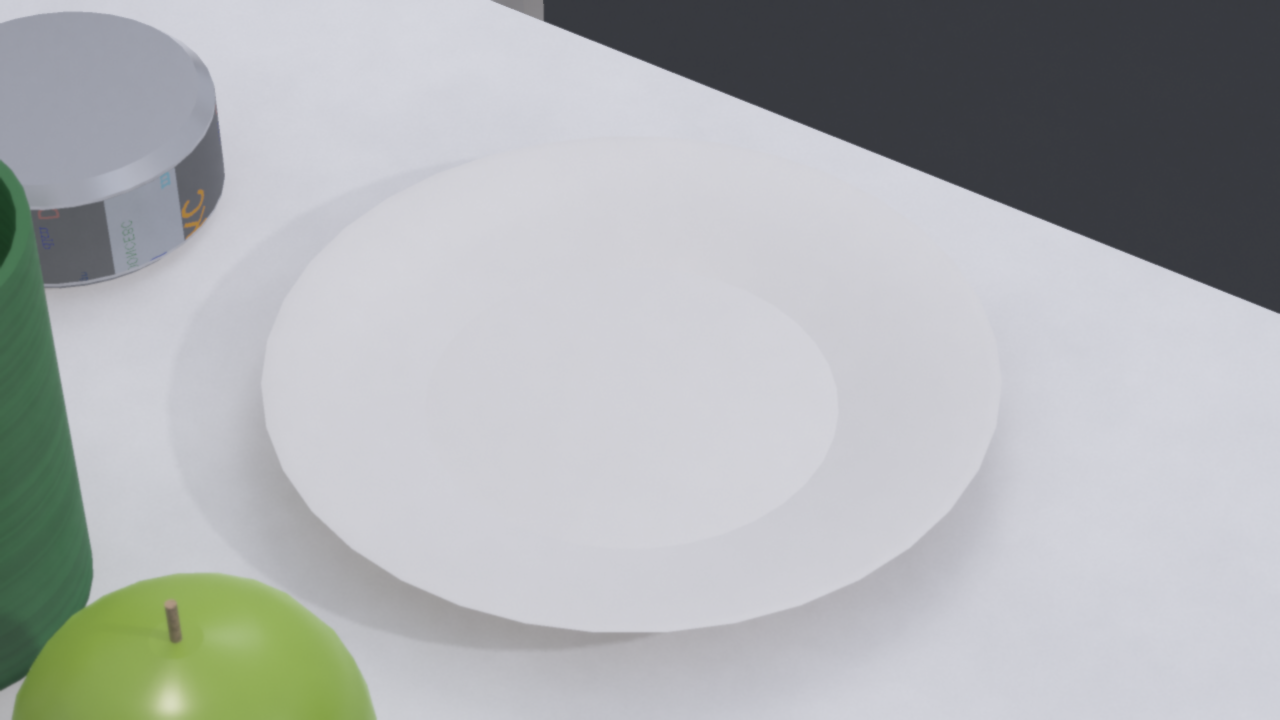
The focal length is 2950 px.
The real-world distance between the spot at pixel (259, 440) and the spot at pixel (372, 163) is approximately 11.4 cm.
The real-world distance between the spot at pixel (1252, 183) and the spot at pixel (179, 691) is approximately 141.0 cm.
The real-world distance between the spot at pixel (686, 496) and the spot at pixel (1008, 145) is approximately 124.2 cm.
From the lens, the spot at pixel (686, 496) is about 71.8 cm away.
